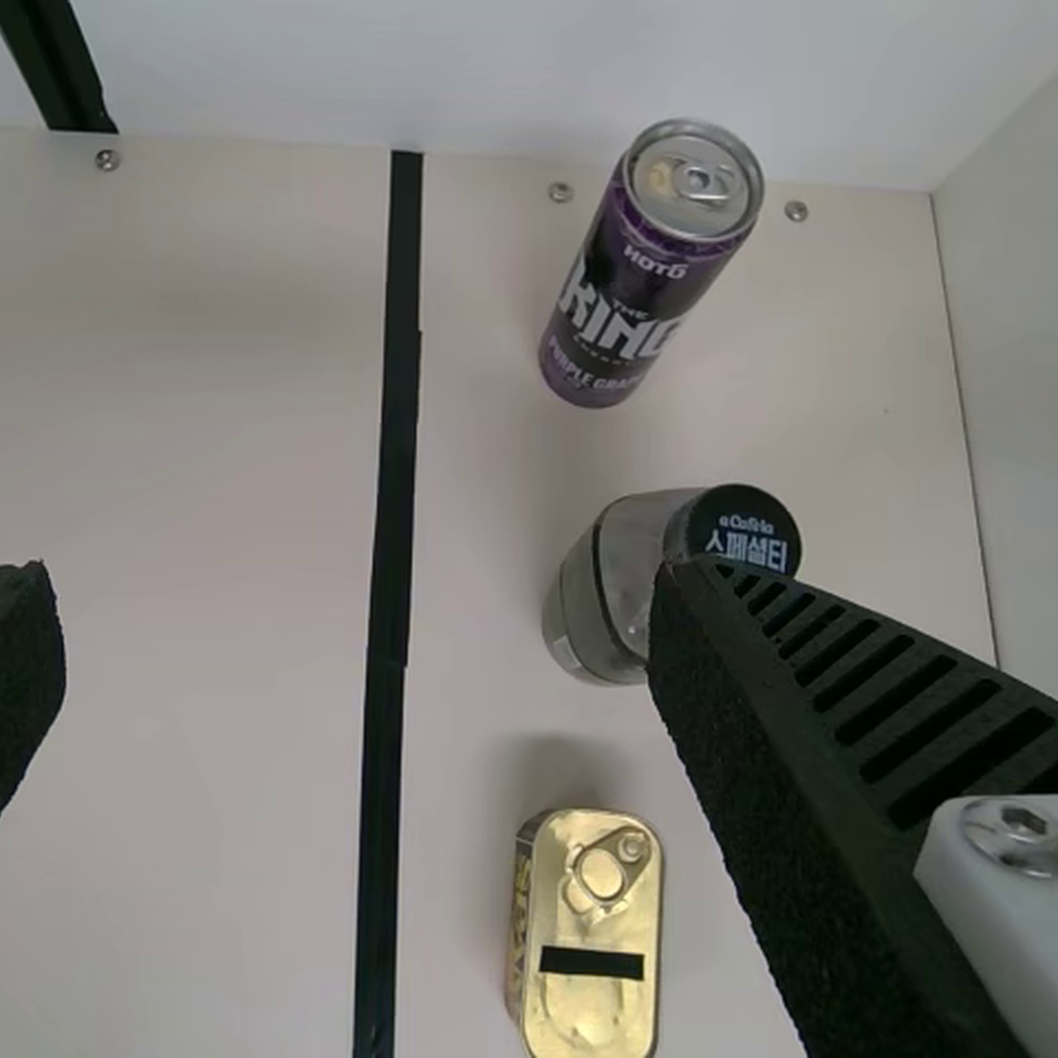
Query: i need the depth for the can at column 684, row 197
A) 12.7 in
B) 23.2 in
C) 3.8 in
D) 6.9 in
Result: A
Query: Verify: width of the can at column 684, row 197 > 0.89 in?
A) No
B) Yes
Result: B
